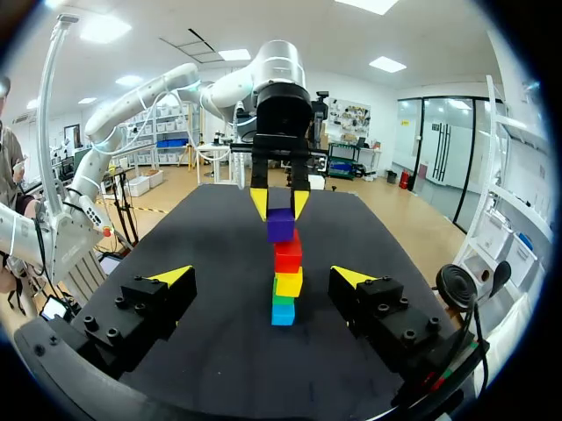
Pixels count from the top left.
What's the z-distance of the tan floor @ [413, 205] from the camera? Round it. About 267 centimetres.
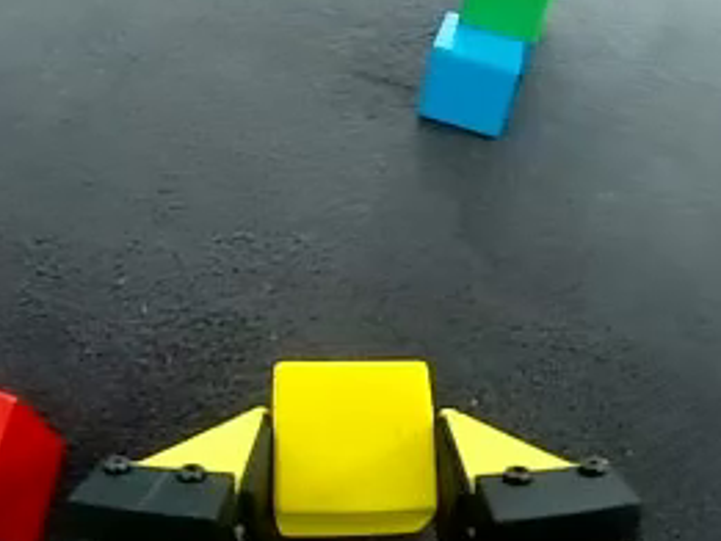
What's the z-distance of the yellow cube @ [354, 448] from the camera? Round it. About 11 centimetres.
